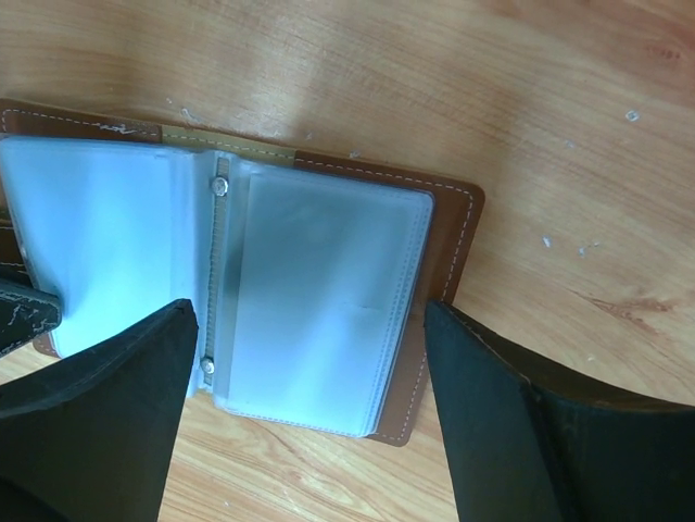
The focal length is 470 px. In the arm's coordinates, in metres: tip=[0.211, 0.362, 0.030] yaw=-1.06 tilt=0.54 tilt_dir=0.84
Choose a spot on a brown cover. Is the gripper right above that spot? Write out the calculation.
Brown cover: at (27, 119)
Where the gripper would land: (295, 304)
Error right in the picture ≈ -0.093 m
Error up in the picture ≈ 0.059 m
Picture right, in the arm's axes = (cos(yaw), sin(yaw)) = (cos(-1.06), sin(-1.06)) = (0.489, -0.872)
Picture up, in the arm's axes = (-sin(yaw), cos(yaw)) = (0.872, 0.489)
Move = error right × picture right + error up × picture up = -0.093 × (0.489, -0.872) + 0.059 × (0.872, 0.489) = (0.006, 0.110) m
Goal = tip + move = (0.211, 0.362) + (0.006, 0.110) = (0.217, 0.472) m
Distance to move = √(0.006² + 0.110²) = 0.110 m
Lined up (within 0.02 m)? 0.110 ≥ 0.02, so no
